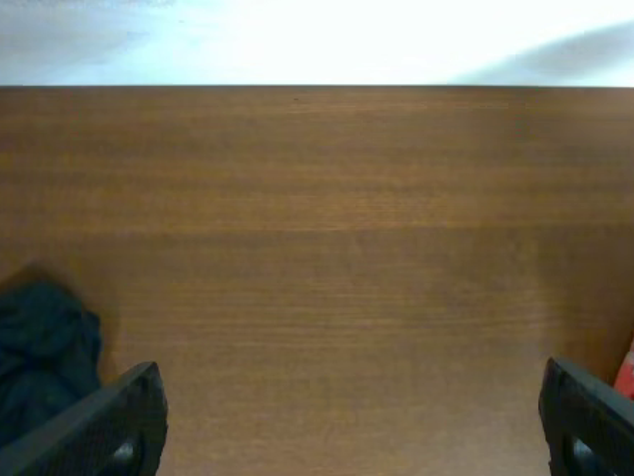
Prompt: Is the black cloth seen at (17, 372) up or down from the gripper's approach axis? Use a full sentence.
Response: To aim directly at the black cloth seen at (17, 372), the end effector must shift, in its own frame, down.

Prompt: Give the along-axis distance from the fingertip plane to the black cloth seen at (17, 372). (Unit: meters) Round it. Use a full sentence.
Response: To be level with the black cloth seen at (17, 372), the gripper must still advance 0.20 m.

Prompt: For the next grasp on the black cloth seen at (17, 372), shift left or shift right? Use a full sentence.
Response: In the photo, the black cloth seen at (17, 372) is found to the left of the gripper.

